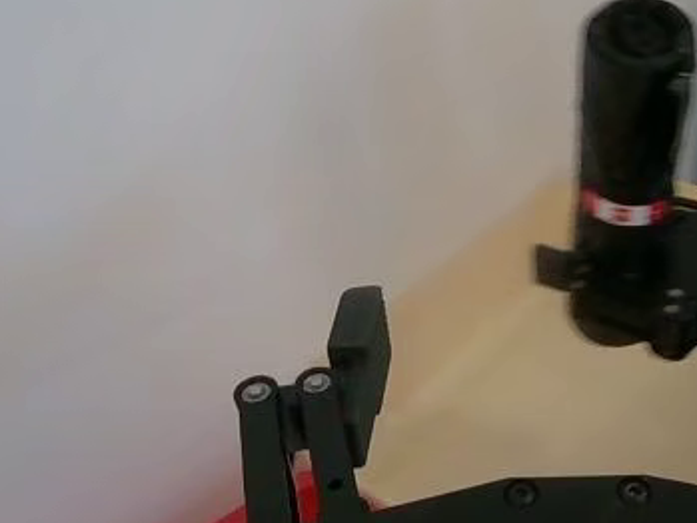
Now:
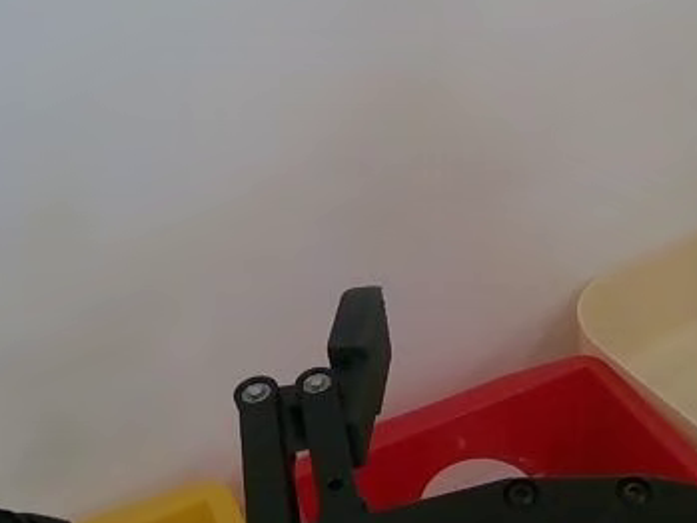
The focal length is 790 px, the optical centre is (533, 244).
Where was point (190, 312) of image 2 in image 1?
out of view
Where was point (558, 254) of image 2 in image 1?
[245, 354]
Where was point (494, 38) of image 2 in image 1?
[91, 148]
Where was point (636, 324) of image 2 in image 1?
hidden
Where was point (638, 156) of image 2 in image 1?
[317, 228]
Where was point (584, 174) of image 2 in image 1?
[255, 264]
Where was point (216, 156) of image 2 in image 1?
out of view
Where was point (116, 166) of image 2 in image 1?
out of view
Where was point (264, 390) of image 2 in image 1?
on the gripper
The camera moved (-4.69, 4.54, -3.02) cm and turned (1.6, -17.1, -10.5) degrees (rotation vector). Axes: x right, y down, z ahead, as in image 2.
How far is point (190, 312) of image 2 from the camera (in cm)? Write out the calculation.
Same point in image 1: out of view, so can't triangulate
Depth by eye ≈ 32.6 cm
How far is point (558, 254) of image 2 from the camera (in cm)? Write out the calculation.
Same point in image 1: (245, 354)
Lens distortion: small
Without the rotation = (245, 354) rotated by (-1.6, 17.1, 10.5) degrees = (475, 339)
Shift in y = 339 − 254 = 85 px
Pixels from centre = 339 − 244 = 95 px
Depth = (focal length × move down − pixels from centre × move ahead) ÷ shift = (790 × 4.54 − 95 × (-3.02)) ÷ 85 = (3586.6 − (-286.9)) ÷ 85 = 3873.5 ÷ 85 = 45.6 cm
